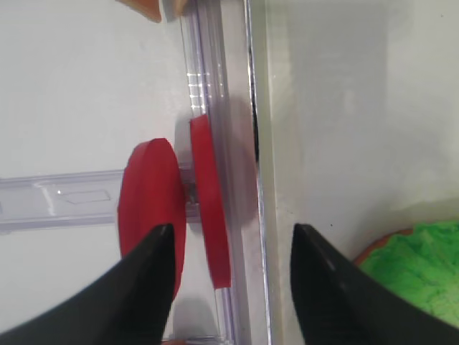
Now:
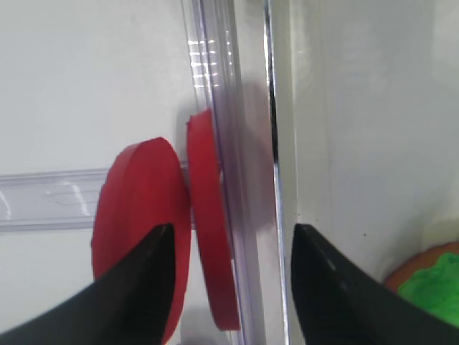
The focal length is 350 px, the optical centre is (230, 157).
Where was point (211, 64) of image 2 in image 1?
[206, 83]
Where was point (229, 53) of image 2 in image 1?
[220, 75]
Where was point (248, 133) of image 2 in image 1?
[234, 139]
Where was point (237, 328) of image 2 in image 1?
[228, 284]
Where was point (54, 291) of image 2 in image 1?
[60, 284]
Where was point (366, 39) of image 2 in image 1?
[325, 64]
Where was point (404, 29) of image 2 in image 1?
[354, 57]
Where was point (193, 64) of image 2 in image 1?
[190, 82]
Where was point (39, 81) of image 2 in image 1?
[60, 96]
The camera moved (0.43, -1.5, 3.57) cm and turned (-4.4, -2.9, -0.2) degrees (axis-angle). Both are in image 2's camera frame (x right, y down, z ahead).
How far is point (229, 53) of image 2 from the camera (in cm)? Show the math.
Match in image 1: (220, 75)
Lens distortion: small
With the camera's turn undone = (220, 75) rotated by (4.4, 2.9, 0.2) degrees = (238, 46)
Disparity in x = 238 - 229 = 9 px, too small to triangulate
Depth by eye ≈ 15.8 cm
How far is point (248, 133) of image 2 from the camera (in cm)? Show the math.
Match in image 1: (234, 139)
Lens distortion: small
With the camera's turn undone = (234, 139) rotated by (4.4, 2.9, 0.2) degrees = (252, 112)
Disparity in y = 112 - 133 = -21 px
Pixels from centre = 112 - 157 = -45 px
Depth = (focal length × move down - pixels from centre × move ahead) / disparity = (350 × (-1.5) - (-45) × 3.57) / (-21) = (-525 - (-160.65)) / (-21) = -364.35 / (-21) = 17.4 cm
